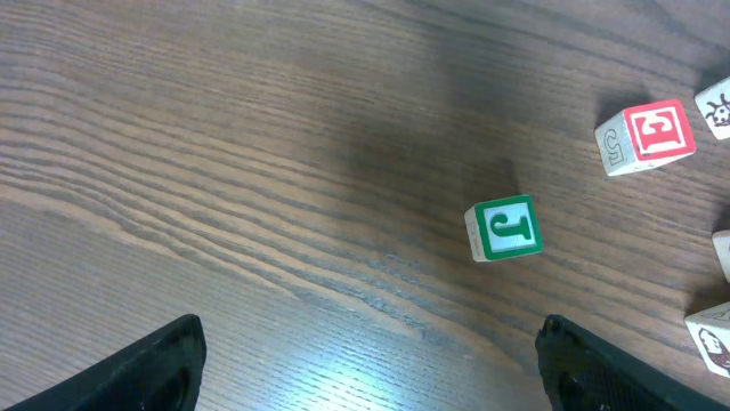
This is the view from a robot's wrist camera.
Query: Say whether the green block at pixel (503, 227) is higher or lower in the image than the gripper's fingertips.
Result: Higher.
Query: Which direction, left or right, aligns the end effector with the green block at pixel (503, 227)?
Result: Right.
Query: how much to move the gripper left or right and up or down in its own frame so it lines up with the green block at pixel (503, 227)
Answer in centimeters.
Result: Right by 7.0 cm, down by 2.1 cm.
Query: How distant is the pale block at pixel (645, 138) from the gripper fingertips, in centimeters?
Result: About 18.6 cm.
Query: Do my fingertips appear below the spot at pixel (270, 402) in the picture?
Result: No.
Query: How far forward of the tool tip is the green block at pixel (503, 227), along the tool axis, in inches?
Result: About 3.7 in.
